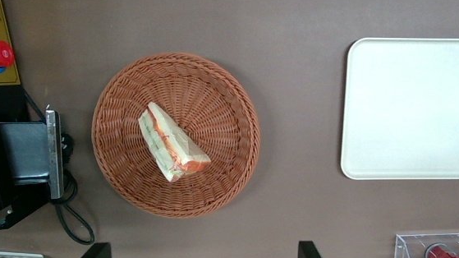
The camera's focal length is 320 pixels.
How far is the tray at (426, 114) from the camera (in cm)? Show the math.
Physical size ≈ 26.6 cm
Opposite edges: (424, 39), (424, 178)
Size in pixels = 178 - 39 = 139 px
Depth = focal length × physical size / size in pixels = 320 × 26.6 / 139 = 61.2 cm
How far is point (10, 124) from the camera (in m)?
0.53
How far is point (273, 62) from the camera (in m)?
0.58
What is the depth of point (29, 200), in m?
0.56
